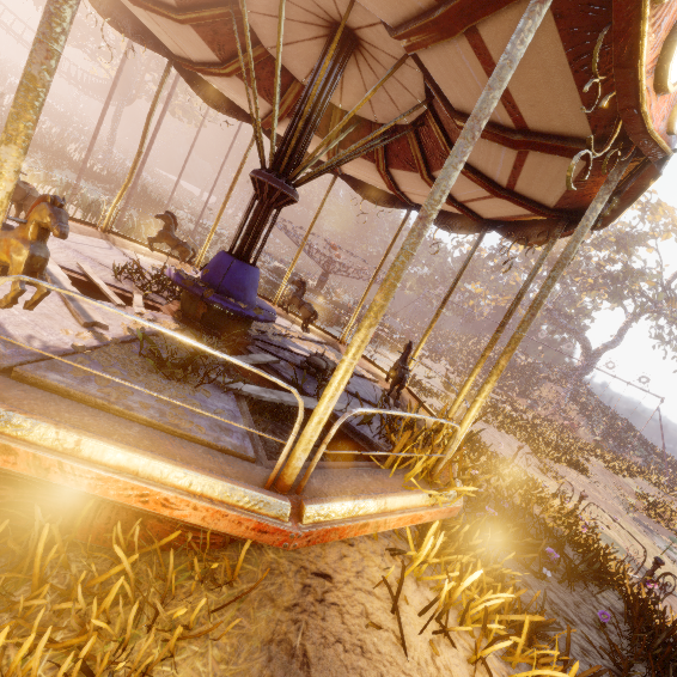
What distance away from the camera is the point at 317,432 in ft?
7.68

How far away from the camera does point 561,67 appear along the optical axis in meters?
2.75

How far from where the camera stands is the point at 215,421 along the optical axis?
3016 mm

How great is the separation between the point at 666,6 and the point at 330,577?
155 inches

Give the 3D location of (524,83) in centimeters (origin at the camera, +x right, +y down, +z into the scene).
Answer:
(148, -203, 306)

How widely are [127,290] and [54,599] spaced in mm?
3822

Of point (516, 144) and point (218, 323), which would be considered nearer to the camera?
point (516, 144)

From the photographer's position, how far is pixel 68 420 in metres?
2.08

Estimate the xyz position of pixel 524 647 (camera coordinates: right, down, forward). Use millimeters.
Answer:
(1563, 2601, 3182)

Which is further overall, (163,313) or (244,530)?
(163,313)

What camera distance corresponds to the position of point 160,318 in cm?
469

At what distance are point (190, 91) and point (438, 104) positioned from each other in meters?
39.7

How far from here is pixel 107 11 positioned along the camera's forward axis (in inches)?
233

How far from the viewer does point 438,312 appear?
717cm

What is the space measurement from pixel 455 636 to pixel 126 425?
259 cm

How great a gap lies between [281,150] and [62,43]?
381 centimetres

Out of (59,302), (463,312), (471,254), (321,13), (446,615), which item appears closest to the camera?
(446,615)

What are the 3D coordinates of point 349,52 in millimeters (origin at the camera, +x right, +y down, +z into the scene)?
(148, -3687, 4972)

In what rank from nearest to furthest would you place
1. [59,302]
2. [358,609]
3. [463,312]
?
[358,609] → [59,302] → [463,312]

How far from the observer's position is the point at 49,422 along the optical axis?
6.17 feet

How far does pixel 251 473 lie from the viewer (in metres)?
2.44

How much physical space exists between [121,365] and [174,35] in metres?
5.45
